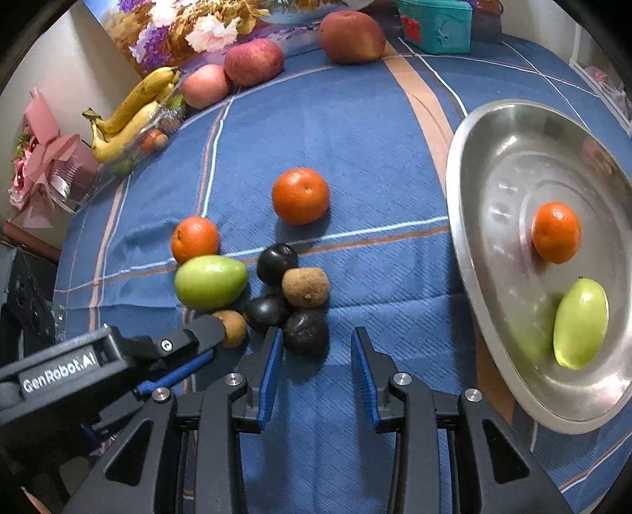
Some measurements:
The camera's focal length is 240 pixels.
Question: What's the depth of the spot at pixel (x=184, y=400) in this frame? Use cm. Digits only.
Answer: 6.6

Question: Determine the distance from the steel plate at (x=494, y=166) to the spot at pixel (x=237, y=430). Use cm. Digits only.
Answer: 20.6

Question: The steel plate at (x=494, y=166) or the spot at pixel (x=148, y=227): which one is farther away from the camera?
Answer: spot at pixel (x=148, y=227)

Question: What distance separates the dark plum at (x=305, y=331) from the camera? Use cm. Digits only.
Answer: 12.4

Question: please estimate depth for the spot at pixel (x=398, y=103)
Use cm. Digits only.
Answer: 16.1

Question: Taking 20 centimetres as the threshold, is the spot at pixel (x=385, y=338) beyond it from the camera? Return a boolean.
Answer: False

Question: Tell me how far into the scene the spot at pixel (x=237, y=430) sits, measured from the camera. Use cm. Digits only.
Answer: 6.1

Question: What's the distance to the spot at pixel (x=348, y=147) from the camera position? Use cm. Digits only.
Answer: 16.6

